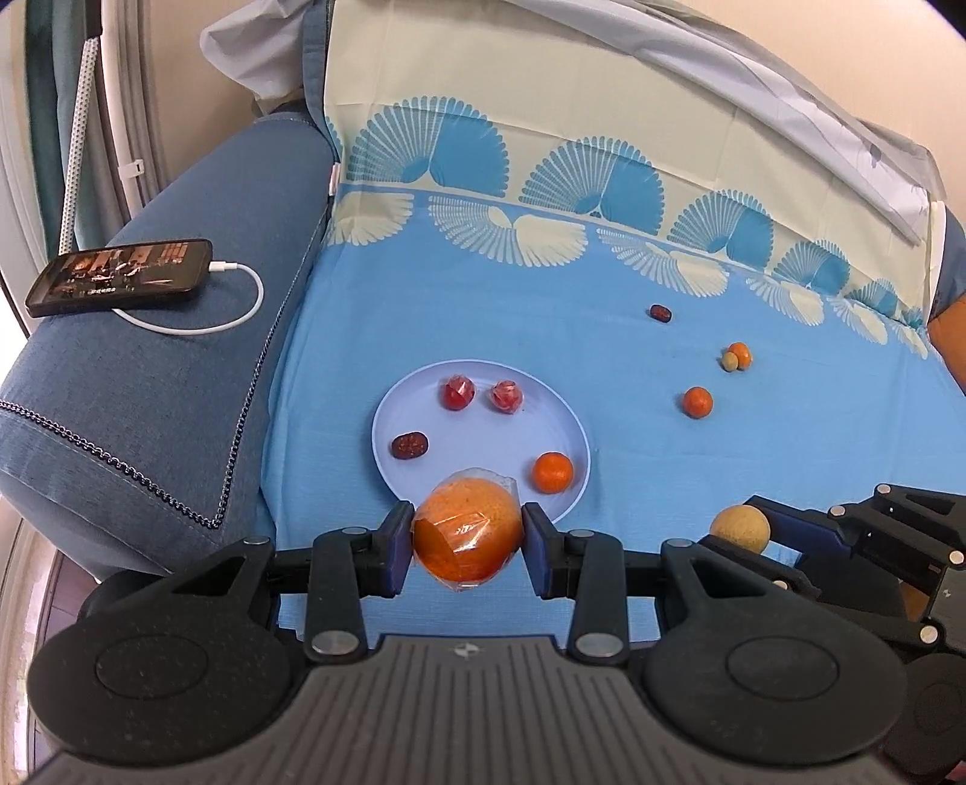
Prompt: open gripper how much for the small orange located at [551, 475]? (Unit: metres)
Response: 0.038m

Prompt: What depth does the camera see the phone at? (Unit: metres)
Response: 0.266m

Prompt: The small orange located at [551, 475] and the plastic-wrapped orange fruit located at [468, 529]: which is further from the camera?
Response: the small orange

Prompt: Now find how far the dark red date located at [410, 445] is from the pale blue plate located at [477, 437]. (Unit: metres)
Response: 0.072m

